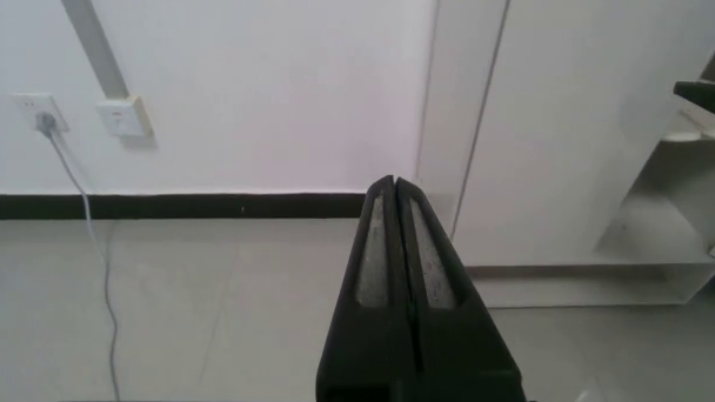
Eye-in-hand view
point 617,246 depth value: 0.783 m.
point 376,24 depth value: 0.718 m.
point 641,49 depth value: 0.477 m.
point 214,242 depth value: 0.917 m.
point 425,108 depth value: 0.808 m.
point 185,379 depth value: 0.699 m.
